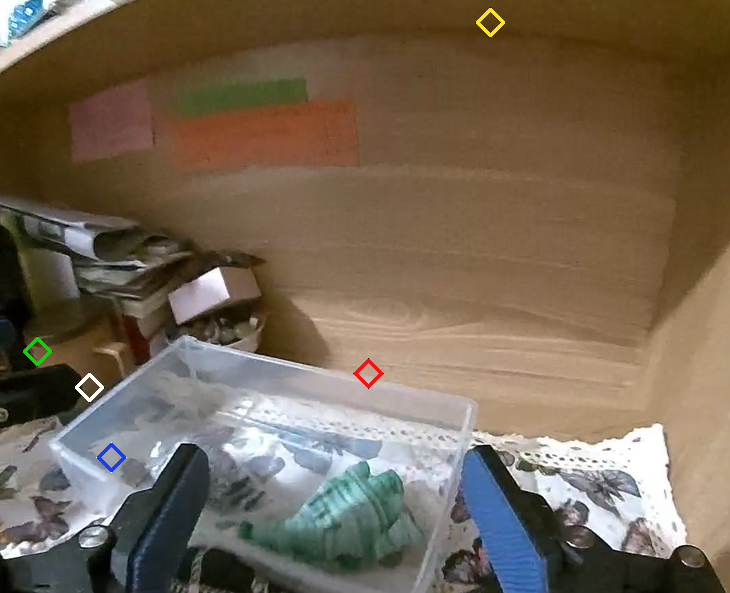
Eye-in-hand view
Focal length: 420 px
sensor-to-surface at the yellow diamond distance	0.276 meters
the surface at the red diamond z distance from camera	0.470 meters
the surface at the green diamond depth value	0.288 meters
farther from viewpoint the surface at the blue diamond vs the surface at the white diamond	The surface at the white diamond
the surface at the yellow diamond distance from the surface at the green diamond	0.471 meters
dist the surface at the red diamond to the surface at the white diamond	0.297 meters
